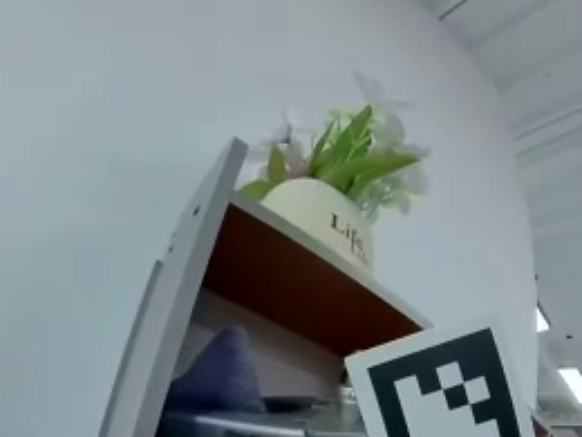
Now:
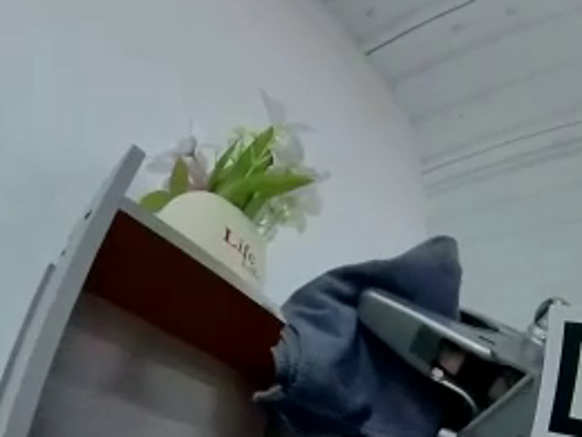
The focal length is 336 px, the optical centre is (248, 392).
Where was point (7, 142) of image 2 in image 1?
[105, 148]
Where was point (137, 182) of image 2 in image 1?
[242, 175]
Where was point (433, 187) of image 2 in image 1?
[529, 154]
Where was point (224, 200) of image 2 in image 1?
[327, 185]
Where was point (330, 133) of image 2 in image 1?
[417, 107]
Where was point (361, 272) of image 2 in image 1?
moved
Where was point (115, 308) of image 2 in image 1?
[223, 301]
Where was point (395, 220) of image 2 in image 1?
[494, 194]
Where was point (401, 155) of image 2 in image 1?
[493, 123]
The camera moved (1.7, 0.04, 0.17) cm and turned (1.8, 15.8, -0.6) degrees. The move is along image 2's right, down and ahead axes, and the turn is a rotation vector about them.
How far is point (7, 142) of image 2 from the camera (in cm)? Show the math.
Match in image 1: (105, 148)
Lens distortion: too large to triangulate
Depth by eye ≈ 23.8 cm
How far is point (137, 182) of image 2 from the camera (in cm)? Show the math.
Match in image 1: (242, 175)
Lens distortion: too large to triangulate
Depth by eye ≈ 31.9 cm
